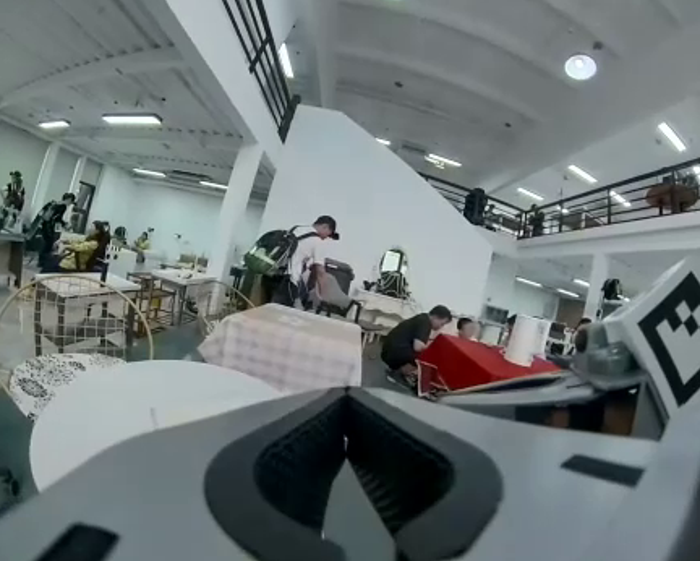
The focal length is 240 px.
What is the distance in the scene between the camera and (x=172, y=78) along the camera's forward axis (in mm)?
1839

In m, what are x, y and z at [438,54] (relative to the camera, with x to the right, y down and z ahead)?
(1.810, -4.548, 3.688)

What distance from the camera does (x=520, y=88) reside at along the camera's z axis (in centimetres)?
380.7

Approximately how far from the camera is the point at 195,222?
5.052 metres

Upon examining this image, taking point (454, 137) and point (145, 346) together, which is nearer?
point (145, 346)

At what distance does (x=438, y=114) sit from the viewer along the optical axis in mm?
5507

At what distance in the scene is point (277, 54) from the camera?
2.643m

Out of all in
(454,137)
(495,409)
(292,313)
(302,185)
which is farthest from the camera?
(454,137)

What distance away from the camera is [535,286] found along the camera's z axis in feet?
22.901

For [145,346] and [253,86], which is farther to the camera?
[253,86]

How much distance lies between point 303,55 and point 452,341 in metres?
6.456

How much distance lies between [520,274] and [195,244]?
9.184 m

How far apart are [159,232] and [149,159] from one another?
72.32 inches

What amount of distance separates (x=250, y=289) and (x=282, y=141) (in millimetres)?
2619

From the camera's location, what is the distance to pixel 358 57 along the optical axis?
421.7cm

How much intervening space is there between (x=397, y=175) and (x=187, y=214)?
4802 mm

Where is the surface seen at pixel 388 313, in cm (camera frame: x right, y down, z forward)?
(54.3, 47.7, 346.1)

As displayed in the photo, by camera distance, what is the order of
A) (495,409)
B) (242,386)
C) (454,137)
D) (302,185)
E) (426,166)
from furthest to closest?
1. (426,166)
2. (454,137)
3. (302,185)
4. (242,386)
5. (495,409)

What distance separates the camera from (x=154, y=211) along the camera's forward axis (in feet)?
16.132

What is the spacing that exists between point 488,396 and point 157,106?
4.309m

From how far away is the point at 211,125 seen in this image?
2.961 metres

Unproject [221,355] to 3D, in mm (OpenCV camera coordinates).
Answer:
(-567, 337, 988)

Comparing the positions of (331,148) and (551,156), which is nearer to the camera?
(331,148)
